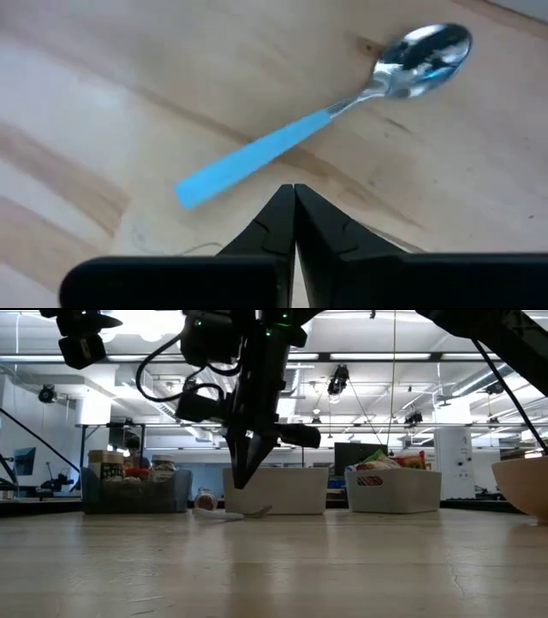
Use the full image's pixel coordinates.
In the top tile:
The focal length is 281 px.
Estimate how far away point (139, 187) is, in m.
0.17
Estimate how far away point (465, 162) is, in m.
0.14
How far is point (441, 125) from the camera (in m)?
0.14
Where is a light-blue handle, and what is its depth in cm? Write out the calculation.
Location: (256, 154)
Edge pixels: (182, 180), (471, 36)
Apparent size = sqrt((471 - 182)^2 + (180 - 36)^2) = 323 px
True size ≈ 16.5 cm
Distance = focal length * true size / apparent size = 281 * 16.5 / 323 = 14.4 cm
